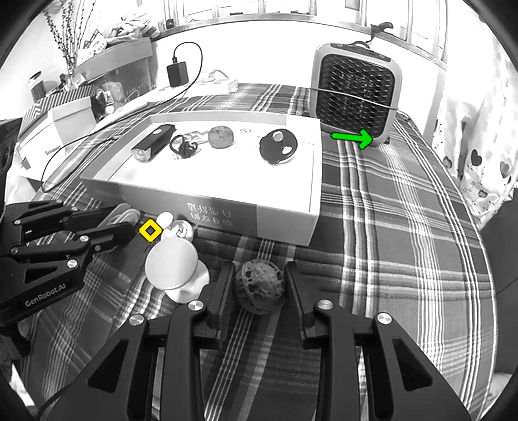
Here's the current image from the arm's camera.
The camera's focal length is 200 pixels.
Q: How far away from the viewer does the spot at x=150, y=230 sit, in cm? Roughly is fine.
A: 15 cm.
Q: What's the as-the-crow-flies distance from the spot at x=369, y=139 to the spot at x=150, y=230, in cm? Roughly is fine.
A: 27 cm.
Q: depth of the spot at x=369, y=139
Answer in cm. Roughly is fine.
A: 21 cm.
